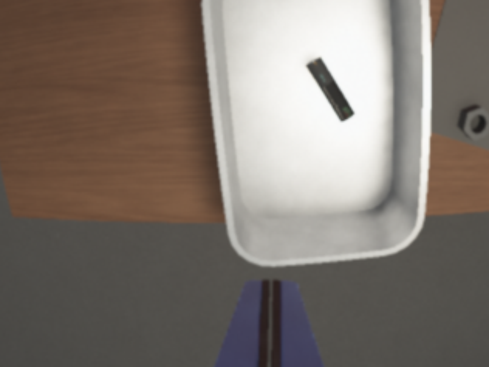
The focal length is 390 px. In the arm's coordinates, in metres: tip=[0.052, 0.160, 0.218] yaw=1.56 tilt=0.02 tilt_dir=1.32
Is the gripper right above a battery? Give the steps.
Battery: pixel (330, 89)
Spot straight below the gripper: (268, 108)
Gap right in the picture ~ 0.057 m
Gap up in the picture ~ 0.024 m
Picture right, in the arm's axes = (cos(yaw), sin(yaw)) = (cos(1.56), sin(1.56)) = (0.011, 1.000)
Picture up, in the arm's axes = (-sin(yaw), cos(yaw)) = (-1.000, 0.011)
Move = gap right * picture right + gap up * picture up = 0.057 * (0.011, 1.000) + 0.024 * (-1.000, 0.011) = (-0.023, 0.057) m
New position = tip + move = (0.052, 0.160) + (-0.023, 0.057) = (0.029, 0.217) m
Distance to move = sqrt((-0.023)**2 + 0.057**2) = 0.061 m
Lined up (within 0.02 m)? 0.061 >= 0.02, so no
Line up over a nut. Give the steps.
Nut: pixel (478, 127)
Spot straight below the gripper: (268, 108)
Gap right in the picture ~ 0.227 m
Gap up in the picture ~ -0.011 m
Picture right, in the arm's axes = (cos(yaw), sin(yaw)) = (cos(1.56), sin(1.56)) = (0.011, 1.000)
Picture up, in the arm's axes = (-sin(yaw), cos(yaw)) = (-1.000, 0.011)
Move = gap right * picture right + gap up * picture up = 0.227 * (0.011, 1.000) + (-0.011) * (-1.000, 0.011) = (0.013, 0.227) m
New position = tip + move = (0.052, 0.160) + (0.013, 0.227) = (0.065, 0.387) m
Distance to move = sqrt(0.013**2 + 0.227**2) = 0.227 m
Lined up before the move (within 0.02 m)? 0.227 >= 0.02, so no
